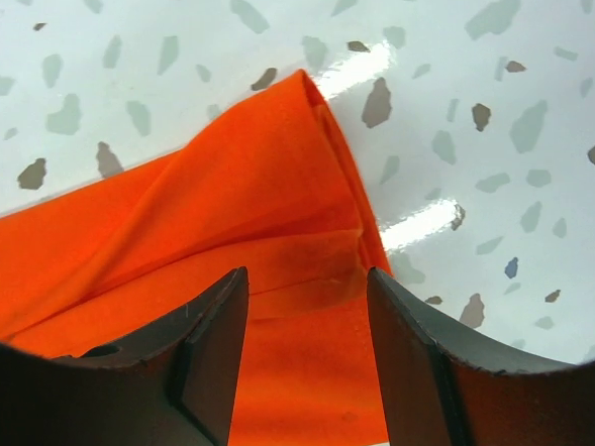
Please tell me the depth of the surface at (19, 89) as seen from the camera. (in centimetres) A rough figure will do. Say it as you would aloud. nineteen centimetres
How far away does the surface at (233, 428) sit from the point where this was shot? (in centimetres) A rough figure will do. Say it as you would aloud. twenty-two centimetres
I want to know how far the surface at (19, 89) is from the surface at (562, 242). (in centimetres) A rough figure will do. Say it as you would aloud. twenty-eight centimetres
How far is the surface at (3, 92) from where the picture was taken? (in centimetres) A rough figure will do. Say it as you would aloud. nineteen centimetres
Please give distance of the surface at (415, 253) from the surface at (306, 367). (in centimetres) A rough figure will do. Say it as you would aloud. eight centimetres
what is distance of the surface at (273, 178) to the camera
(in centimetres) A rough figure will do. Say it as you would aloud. nineteen centimetres
